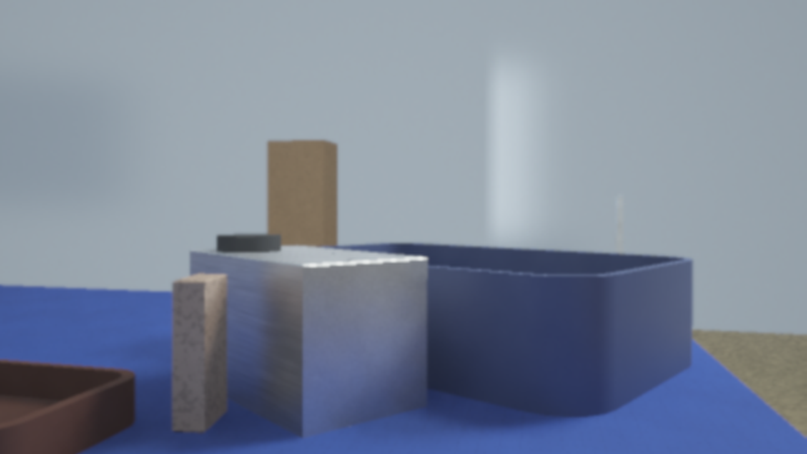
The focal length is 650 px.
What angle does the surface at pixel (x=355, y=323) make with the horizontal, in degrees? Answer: 90
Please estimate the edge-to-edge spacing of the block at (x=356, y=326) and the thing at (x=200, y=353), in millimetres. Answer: 10
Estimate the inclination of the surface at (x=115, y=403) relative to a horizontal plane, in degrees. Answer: 90
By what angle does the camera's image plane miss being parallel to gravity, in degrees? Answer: 2
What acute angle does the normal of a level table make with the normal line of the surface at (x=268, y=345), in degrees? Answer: 90
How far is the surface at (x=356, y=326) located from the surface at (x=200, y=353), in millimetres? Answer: 72
